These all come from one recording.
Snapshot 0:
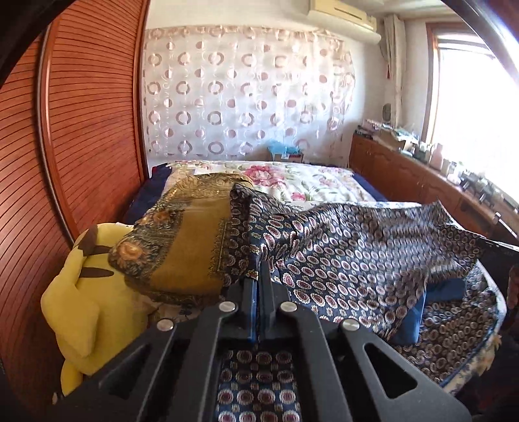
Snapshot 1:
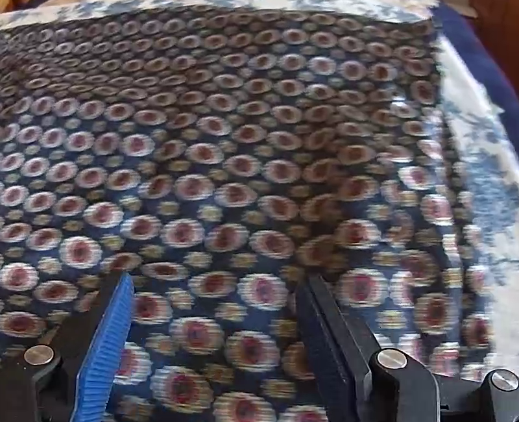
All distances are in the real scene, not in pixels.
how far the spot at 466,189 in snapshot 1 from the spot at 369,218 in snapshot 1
7 centimeters

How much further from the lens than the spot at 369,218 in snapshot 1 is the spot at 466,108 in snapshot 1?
9 centimeters

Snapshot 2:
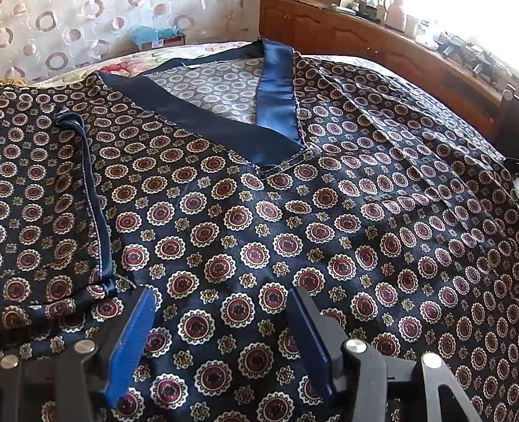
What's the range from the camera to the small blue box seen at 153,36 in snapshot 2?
144 centimeters

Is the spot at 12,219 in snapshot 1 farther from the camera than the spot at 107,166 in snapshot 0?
No

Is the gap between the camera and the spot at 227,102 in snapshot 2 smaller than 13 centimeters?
No

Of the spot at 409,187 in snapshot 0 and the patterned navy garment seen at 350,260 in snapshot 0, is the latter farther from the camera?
No

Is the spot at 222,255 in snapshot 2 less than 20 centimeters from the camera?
Yes

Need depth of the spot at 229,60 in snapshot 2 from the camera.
31 centimeters

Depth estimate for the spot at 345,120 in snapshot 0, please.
191 centimeters

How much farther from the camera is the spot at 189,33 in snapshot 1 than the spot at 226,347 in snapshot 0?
21 centimeters

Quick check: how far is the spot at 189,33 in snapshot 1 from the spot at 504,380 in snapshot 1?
28 centimeters

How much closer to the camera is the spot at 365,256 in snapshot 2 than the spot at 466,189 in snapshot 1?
5 centimeters

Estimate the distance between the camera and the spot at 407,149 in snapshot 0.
139 centimeters

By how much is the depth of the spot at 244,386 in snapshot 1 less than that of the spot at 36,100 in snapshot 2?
6 centimeters

